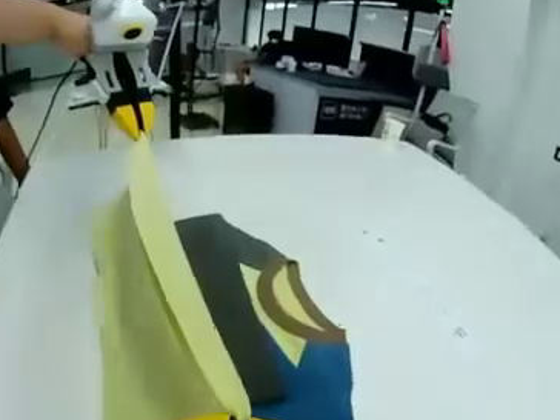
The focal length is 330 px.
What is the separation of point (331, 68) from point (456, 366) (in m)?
3.040

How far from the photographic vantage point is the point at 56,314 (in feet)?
0.944

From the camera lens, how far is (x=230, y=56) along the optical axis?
4987mm

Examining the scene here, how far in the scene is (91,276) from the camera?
351 mm

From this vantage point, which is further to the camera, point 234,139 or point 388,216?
point 234,139

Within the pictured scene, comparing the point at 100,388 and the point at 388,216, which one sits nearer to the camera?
the point at 100,388

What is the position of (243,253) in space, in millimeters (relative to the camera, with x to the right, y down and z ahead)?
(-48, 57, 430)

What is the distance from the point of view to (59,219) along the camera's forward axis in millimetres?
445

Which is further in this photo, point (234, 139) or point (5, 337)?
point (234, 139)

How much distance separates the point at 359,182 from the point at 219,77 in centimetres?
427.6

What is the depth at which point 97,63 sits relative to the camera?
1.061 ft

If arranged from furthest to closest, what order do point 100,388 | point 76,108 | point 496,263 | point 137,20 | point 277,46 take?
point 277,46 > point 76,108 > point 496,263 > point 137,20 > point 100,388

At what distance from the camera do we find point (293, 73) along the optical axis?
8.383ft

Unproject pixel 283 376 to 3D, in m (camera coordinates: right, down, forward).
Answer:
(0.007, 0.155, 0.278)

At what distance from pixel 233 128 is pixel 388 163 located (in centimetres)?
228.7

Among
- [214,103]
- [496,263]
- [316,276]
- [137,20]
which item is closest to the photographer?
[137,20]

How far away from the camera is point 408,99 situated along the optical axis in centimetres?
254.3

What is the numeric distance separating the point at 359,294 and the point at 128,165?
1.729 feet

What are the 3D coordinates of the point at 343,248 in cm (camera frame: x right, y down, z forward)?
(9.7, 5.6, 48.3)

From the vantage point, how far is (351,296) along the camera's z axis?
396 millimetres

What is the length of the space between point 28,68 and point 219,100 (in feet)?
12.465

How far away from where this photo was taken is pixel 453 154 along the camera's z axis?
76.32 inches

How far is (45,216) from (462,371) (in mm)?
659
